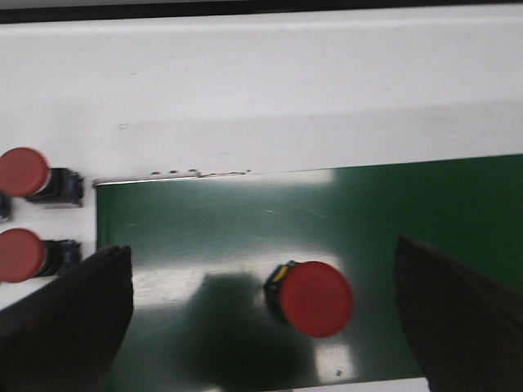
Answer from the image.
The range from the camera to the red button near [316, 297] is 20.3 centimetres.
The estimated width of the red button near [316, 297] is 3.7 centimetres.
